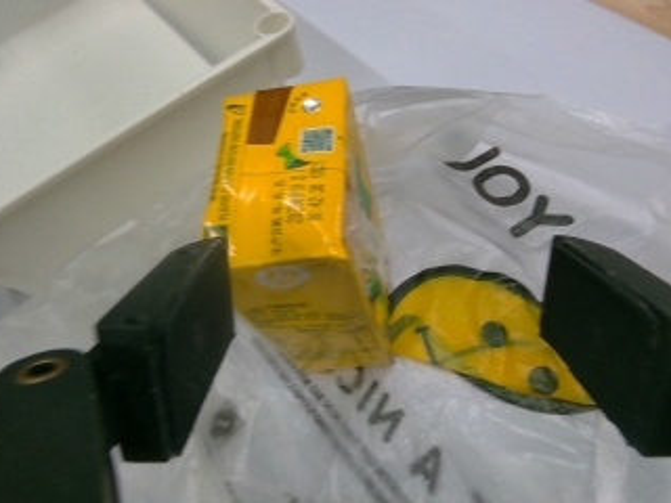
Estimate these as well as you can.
If I'm looking through this camera, how far away is the bag at pixel (550, 200)?
Answer:
approx. 21.5 centimetres
Which lies at a shorter distance from the camera: the carton at pixel (290, 221) or the spot at pixel (407, 470)?
Answer:
the carton at pixel (290, 221)
Checking: how far is the spot at pixel (380, 416) from my camera right now?
Answer:
approx. 19.3 centimetres
Of the spot at pixel (214, 330) and the spot at pixel (248, 355), is the latter farther from the camera?
Answer:
yes
Give the depth of the spot at pixel (451, 384) relative to the camera.
Answer:
approx. 19.3 centimetres
What's the distance from my viewpoint to the spot at pixel (166, 480)?
Answer:
approx. 19.4 centimetres
